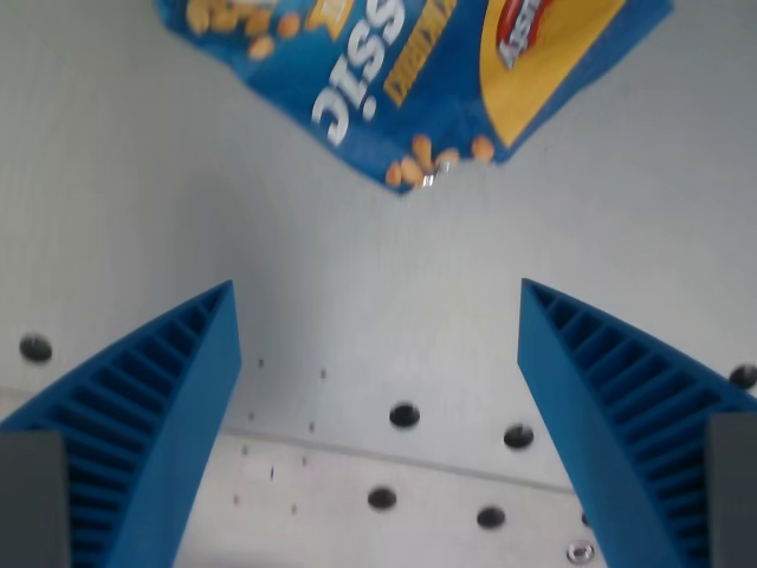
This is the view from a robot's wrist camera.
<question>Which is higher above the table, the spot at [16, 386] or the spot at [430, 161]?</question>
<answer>The spot at [430, 161]</answer>
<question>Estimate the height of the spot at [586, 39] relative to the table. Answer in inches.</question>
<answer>Around 1.3 in</answer>
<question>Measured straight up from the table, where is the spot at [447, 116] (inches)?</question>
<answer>Around 1.2 in</answer>
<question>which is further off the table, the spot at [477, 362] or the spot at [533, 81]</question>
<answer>The spot at [533, 81]</answer>
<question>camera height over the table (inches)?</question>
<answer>Around 14.0 in</answer>
